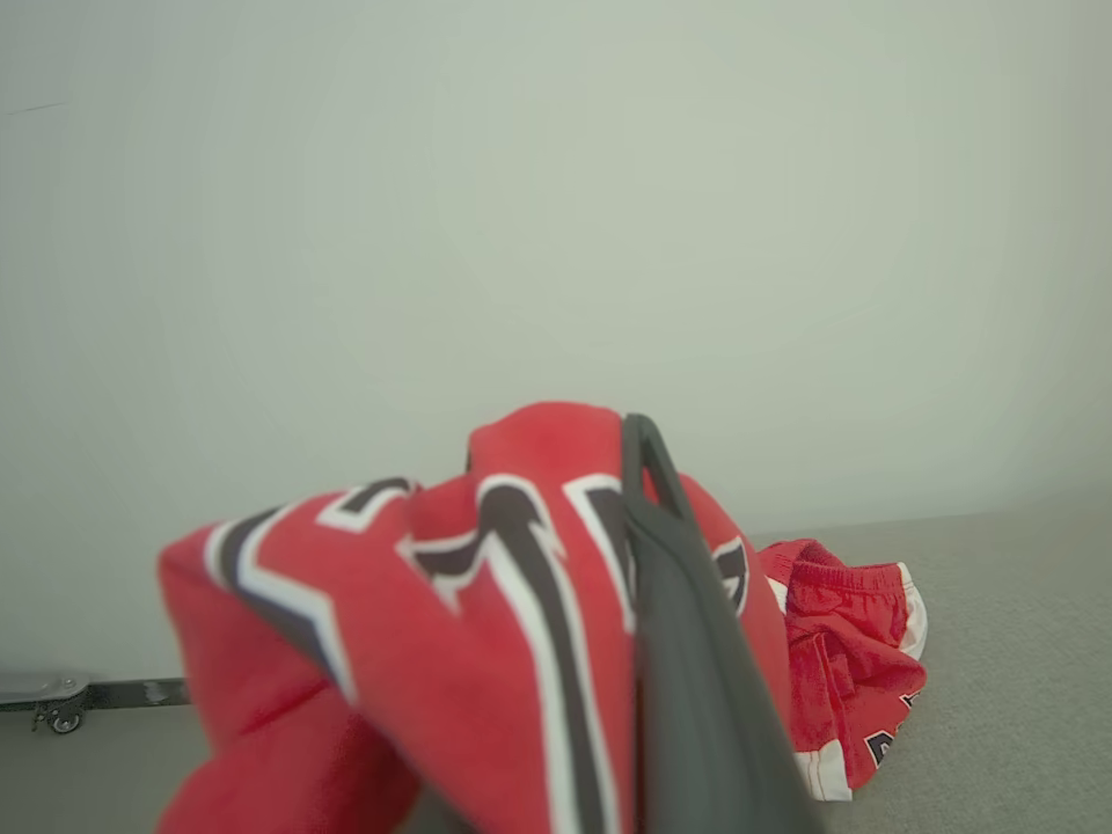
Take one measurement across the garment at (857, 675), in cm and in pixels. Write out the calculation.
Physical span ≈ 13.6 cm
Edges: (835, 558), (876, 770)
Apparent span = sqrt((876 - 835)^2 + (770 - 558)^2) = 216 px
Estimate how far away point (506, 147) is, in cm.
70.4
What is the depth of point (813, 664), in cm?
35.3
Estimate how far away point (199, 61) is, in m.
0.648
